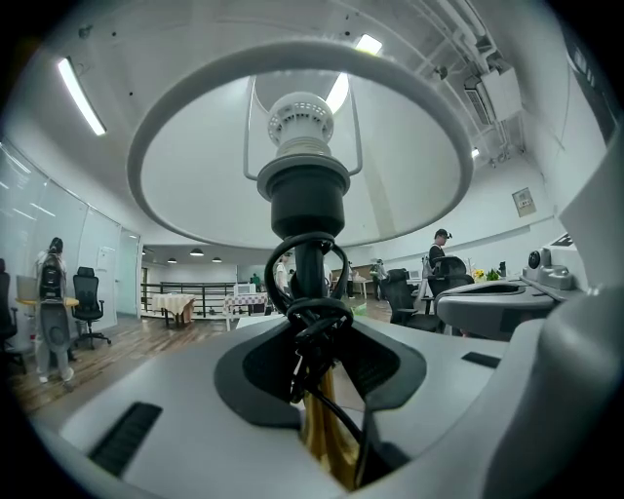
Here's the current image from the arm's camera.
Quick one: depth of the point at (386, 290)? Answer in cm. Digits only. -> 173.1
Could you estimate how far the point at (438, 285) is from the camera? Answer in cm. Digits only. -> 98.5
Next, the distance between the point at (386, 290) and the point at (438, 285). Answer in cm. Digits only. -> 79.1
